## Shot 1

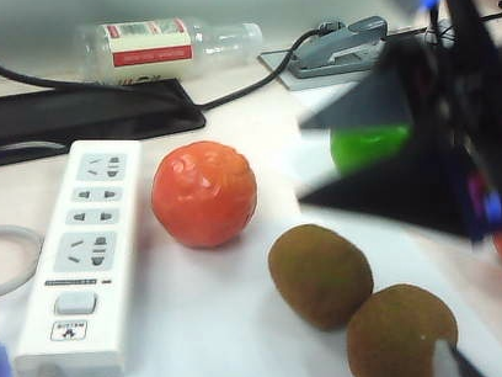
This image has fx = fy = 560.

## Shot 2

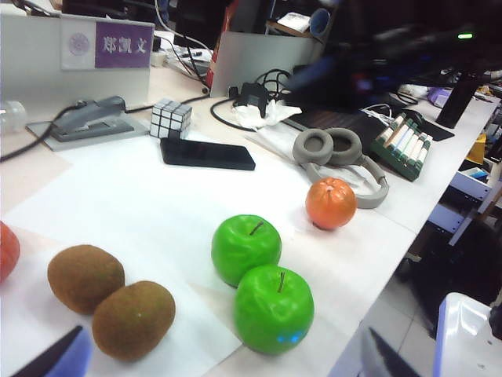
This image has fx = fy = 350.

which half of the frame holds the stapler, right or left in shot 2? Left.
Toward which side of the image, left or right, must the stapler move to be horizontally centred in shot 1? Left.
